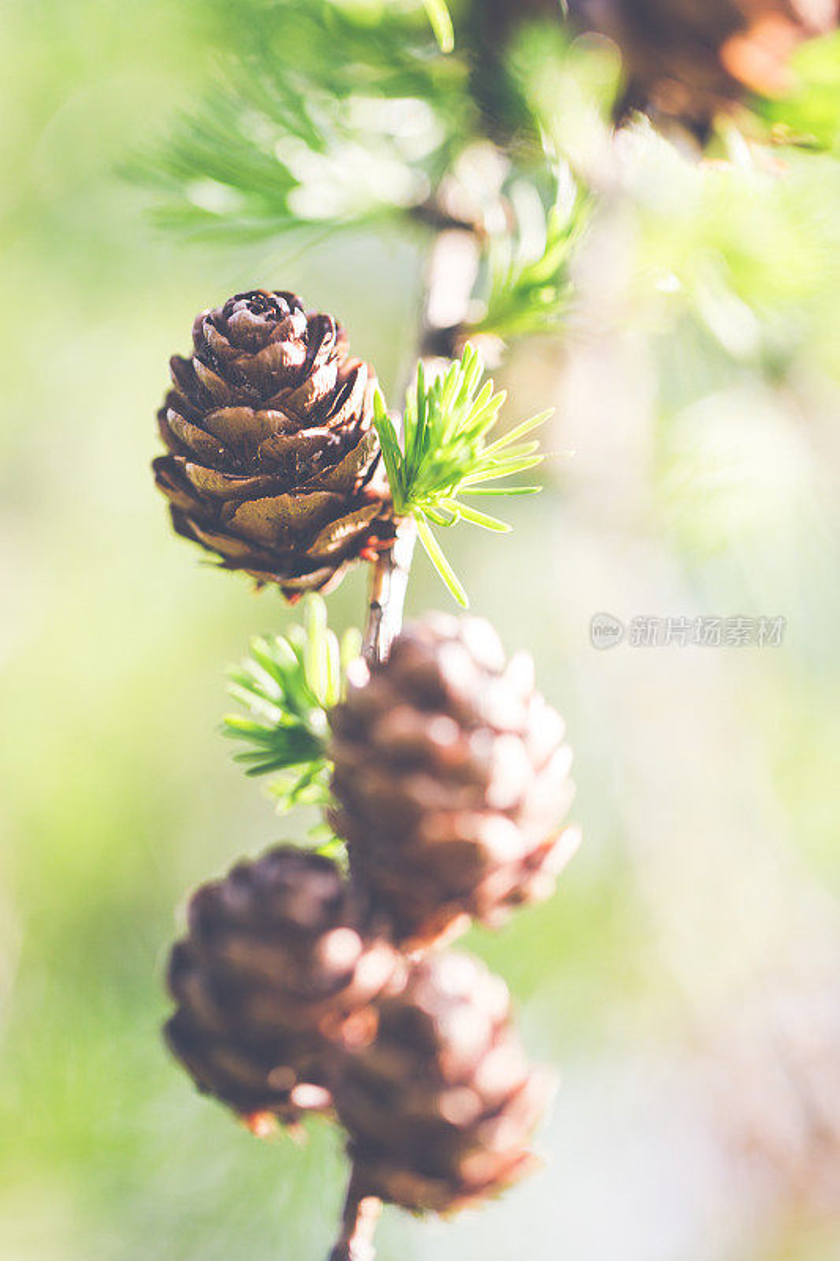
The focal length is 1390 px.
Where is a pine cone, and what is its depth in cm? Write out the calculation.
Position in the image: (451, 782)
Edge pixels: (442, 615), (457, 930)
Size in pixels = sqrt((457 - 442)^2 + (930 - 615)^2) = 315 px
Real size ≈ 3.1 cm
Distance = focal length * real size / size in pixels = 1390 * 3.1 / 315 = 13.7 cm
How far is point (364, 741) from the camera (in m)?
0.14
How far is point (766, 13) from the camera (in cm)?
16.4
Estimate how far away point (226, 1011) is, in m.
0.14
